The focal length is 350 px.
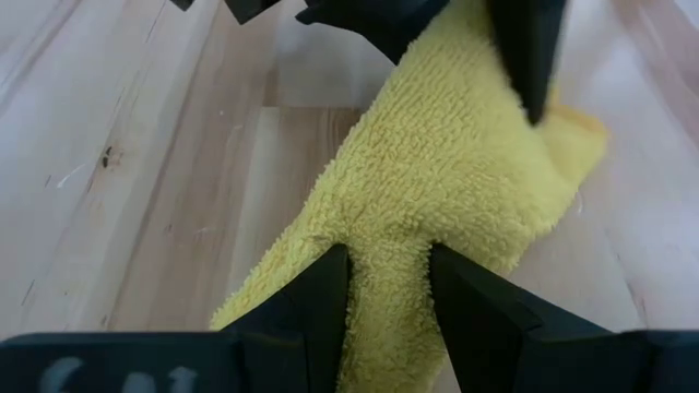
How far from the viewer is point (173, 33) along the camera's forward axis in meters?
0.189

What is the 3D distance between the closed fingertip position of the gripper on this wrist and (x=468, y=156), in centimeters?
4.3

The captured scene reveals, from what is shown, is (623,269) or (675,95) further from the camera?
(675,95)

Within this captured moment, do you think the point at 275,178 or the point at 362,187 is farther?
the point at 275,178

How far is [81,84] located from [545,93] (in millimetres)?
202

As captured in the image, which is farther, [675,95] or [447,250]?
[675,95]

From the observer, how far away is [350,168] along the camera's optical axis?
0.111 metres

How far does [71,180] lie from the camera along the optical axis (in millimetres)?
142

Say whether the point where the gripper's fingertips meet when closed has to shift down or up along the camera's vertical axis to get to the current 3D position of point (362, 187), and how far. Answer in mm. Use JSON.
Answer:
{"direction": "up", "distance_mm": 23}

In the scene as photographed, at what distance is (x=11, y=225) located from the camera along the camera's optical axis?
13.2 centimetres

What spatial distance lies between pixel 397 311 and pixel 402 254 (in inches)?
0.63

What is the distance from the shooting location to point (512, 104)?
0.400ft

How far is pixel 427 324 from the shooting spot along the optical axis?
10.2cm

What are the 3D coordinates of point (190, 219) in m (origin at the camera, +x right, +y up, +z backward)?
(-0.063, -0.008, -0.137)

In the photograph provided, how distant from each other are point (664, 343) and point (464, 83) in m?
0.101

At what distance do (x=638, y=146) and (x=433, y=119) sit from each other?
12.1cm

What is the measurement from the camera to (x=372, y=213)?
10.6cm

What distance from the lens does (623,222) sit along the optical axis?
0.149 metres

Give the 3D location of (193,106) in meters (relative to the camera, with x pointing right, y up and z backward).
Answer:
(-0.074, 0.044, -0.164)

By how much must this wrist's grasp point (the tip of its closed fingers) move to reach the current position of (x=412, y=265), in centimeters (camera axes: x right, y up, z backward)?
(0.7, 0.0, 0.7)

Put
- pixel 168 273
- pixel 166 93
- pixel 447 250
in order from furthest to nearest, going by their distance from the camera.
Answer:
1. pixel 166 93
2. pixel 168 273
3. pixel 447 250

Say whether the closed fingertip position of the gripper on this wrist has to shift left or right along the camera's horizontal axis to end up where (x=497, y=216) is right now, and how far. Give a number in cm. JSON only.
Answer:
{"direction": "right", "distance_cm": 3.4}

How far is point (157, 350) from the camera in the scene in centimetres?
3.5

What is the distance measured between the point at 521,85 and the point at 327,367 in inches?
4.26

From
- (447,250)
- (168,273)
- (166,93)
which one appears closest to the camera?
(447,250)

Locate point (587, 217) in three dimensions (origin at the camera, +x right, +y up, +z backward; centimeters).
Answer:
(10.0, -0.7, -15.0)

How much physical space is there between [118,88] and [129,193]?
0.060 metres
